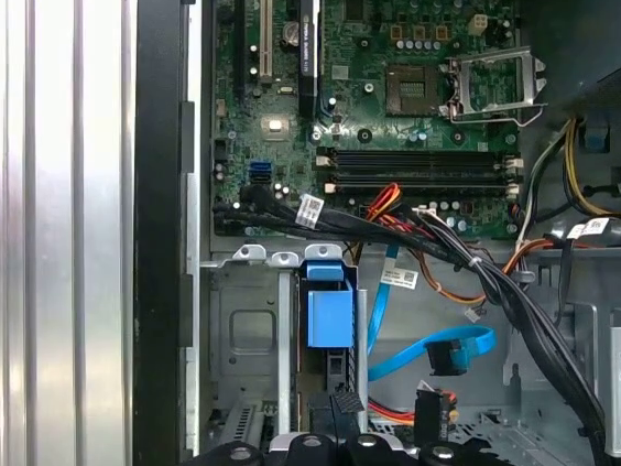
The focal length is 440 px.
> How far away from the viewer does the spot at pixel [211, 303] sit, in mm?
352 mm.
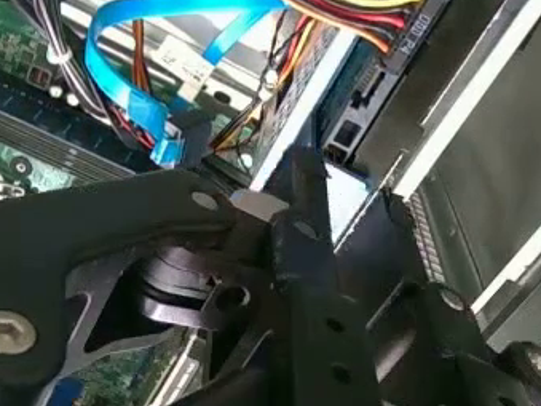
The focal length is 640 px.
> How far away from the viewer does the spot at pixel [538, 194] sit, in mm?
237 mm.
